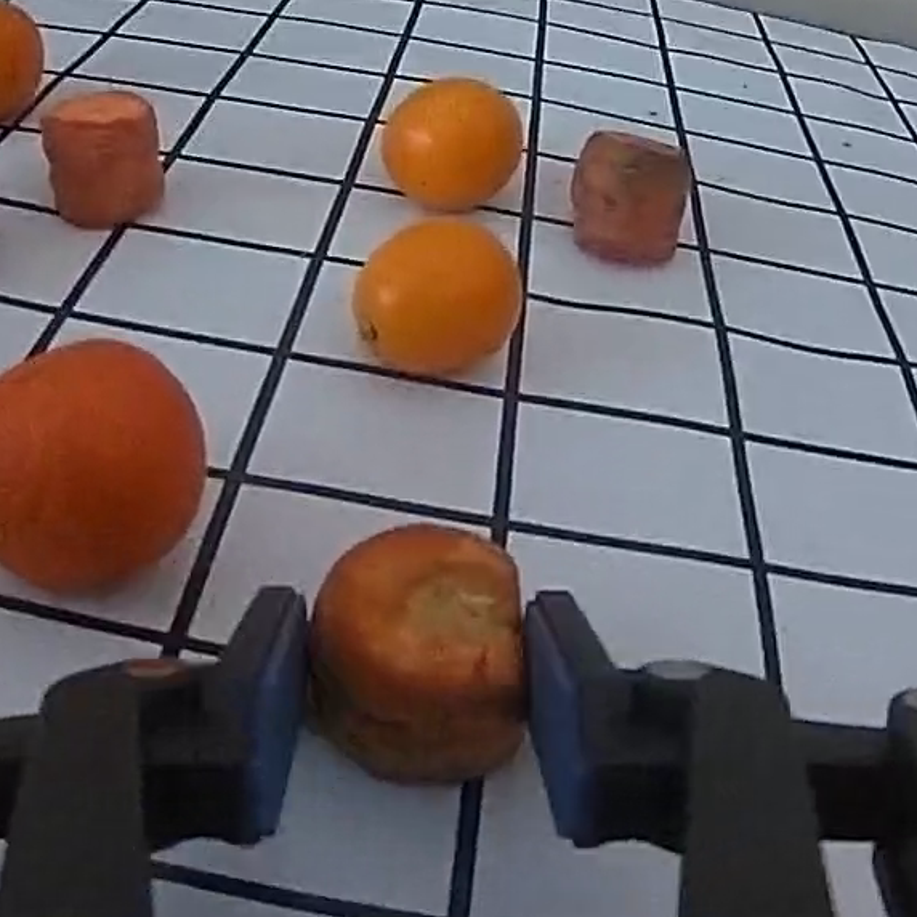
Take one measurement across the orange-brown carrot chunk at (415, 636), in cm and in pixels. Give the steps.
Physical size ~ 3.6 cm
Opposite edges: (411, 525), (422, 784)
Size in pixels = sqrt((422 - 411)**2 + (784 - 525)**2) = 259 px
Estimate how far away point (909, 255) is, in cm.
32.0
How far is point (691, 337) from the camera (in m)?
0.266
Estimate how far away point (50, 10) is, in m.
0.389
